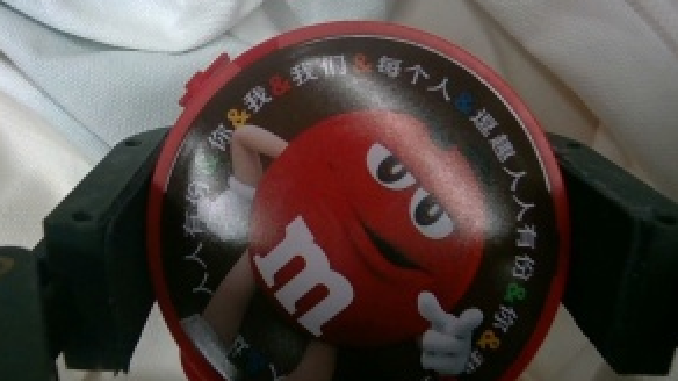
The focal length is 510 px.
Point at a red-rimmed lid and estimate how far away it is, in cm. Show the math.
Position in the image: (358, 233)
Opposite edges: (149, 212), (565, 212)
Apparent size = 565 − 149 = 416 px
True size ≈ 5.5 cm
Depth = focal length × true size ÷ apparent size = 510 × 5.5 ÷ 416 = 6.7 cm
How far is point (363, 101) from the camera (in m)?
0.066
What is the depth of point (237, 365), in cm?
6.5
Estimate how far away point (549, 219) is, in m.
0.065
